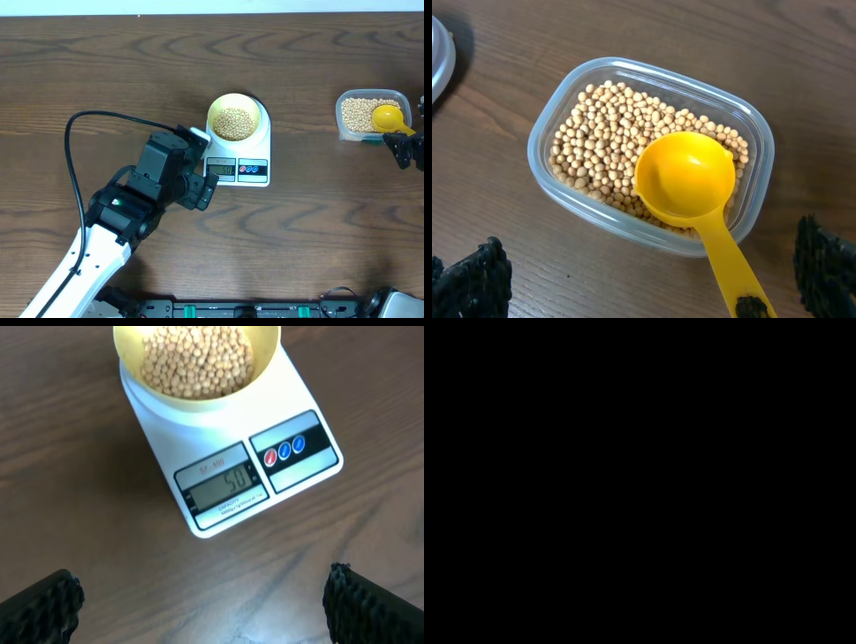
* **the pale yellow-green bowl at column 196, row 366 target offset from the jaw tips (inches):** left 0.3, then up 2.2, then forward 7.1
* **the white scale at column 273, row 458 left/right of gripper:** right
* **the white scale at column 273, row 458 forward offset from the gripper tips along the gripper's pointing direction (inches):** 6.5
